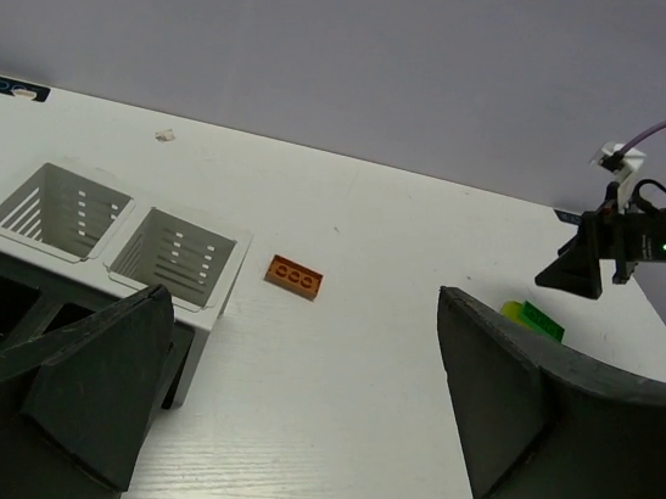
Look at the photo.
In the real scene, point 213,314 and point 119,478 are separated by 24.0 centimeters, point to point.
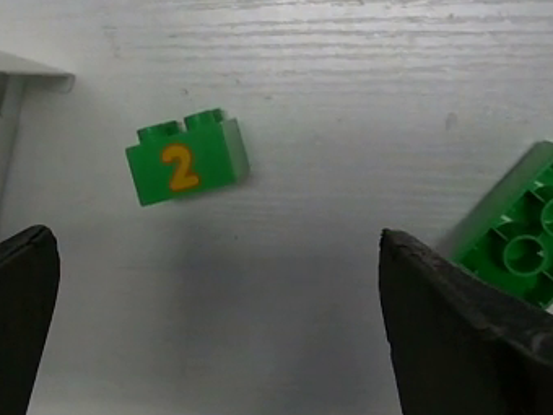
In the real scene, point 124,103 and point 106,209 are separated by 4.0 centimeters, point to point.
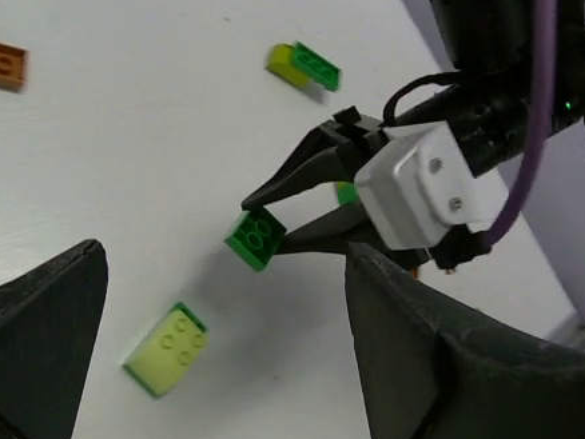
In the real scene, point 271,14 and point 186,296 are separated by 37.5 centimeters, point to point.
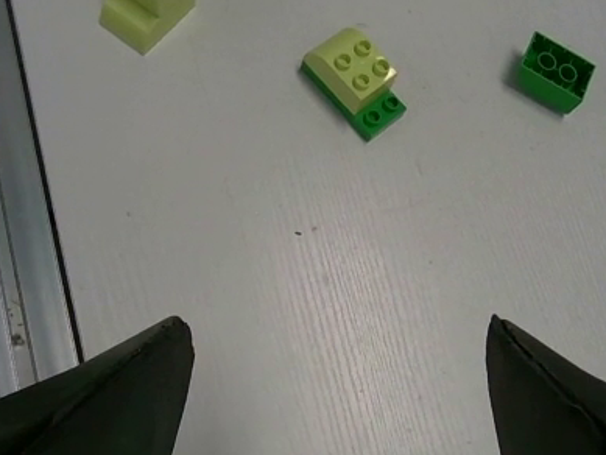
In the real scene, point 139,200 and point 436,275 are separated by 17.5 centimeters, point to point.
